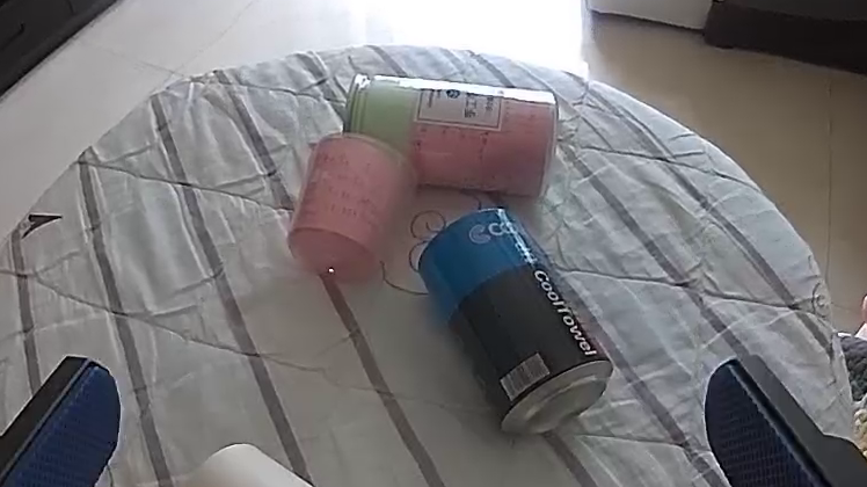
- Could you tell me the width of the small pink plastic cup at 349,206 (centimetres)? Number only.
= 5.7
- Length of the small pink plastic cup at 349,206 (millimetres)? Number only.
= 87
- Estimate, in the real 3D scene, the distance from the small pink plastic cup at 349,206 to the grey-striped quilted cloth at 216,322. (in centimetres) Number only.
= 10.5
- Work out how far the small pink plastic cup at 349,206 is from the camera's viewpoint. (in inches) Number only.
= 15.9
